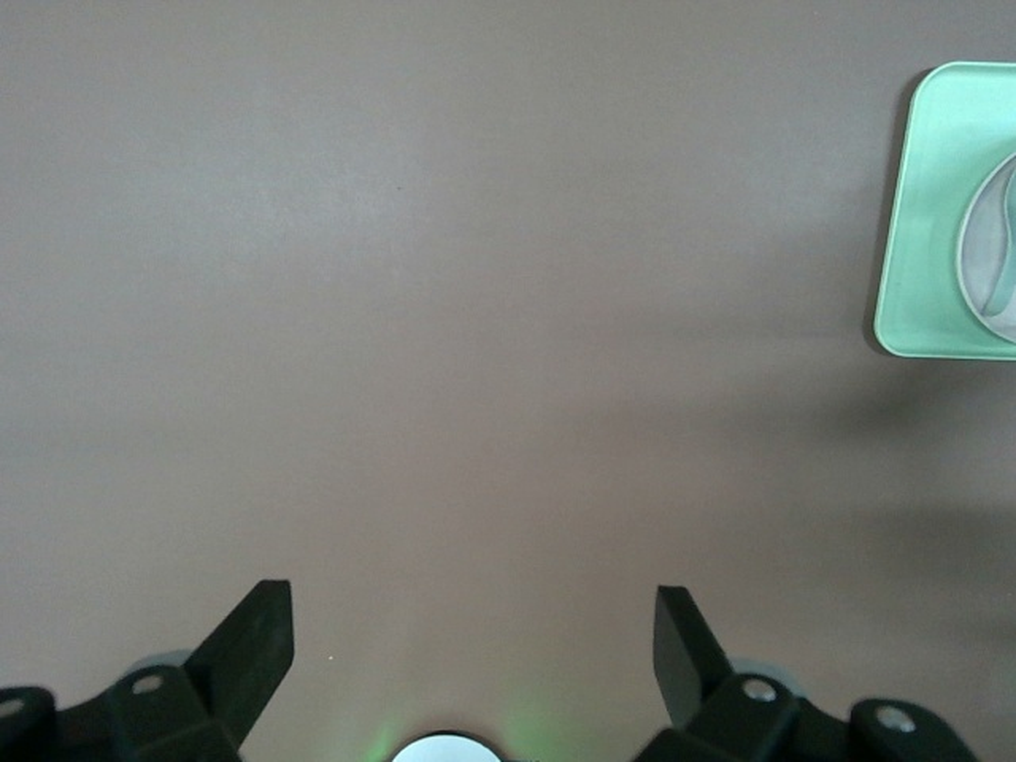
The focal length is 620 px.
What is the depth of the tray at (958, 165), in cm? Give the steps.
Real size ≈ 26.6 cm
Opposite edges: (945, 65), (945, 356)
Apparent size = 356 − 65 = 291 px
Distance from the camera = focal length × real size ÷ apparent size = 620 × 26.6 ÷ 291 = 56.7 cm
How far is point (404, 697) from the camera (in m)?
0.69
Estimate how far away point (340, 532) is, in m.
0.65
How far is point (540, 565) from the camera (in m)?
0.66
